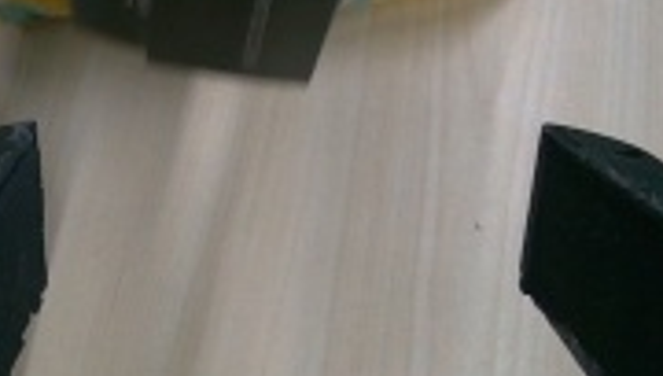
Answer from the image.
Find the distance between point (598, 245) and the camera. Tell me briefly.

I'd say 90 millimeters.

Compute the depth of point (594, 171) in camera coordinates. Tell me briefly.

91 millimeters or so.

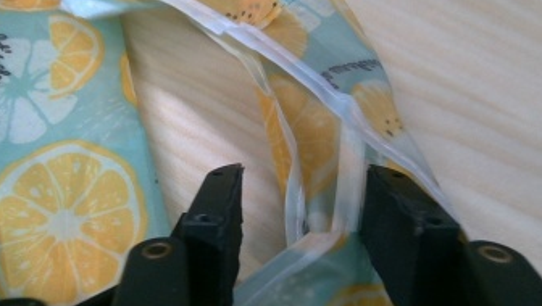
Find the distance between point (384, 227) and the camera. Tell me briefly.

I'd say 79 millimeters.

Compute the depth of point (366, 215) in camera coordinates. Tell me briefly.

88 millimeters or so.

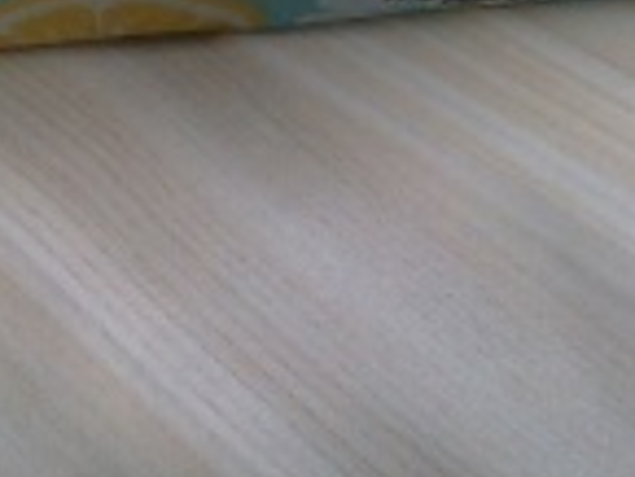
Find the distance between point (199, 269) and the camera. Tell me briefly.

I'd say 139 millimeters.

Compute the depth of point (396, 404) in camera coordinates. Tell me briefly.

134 millimeters or so.

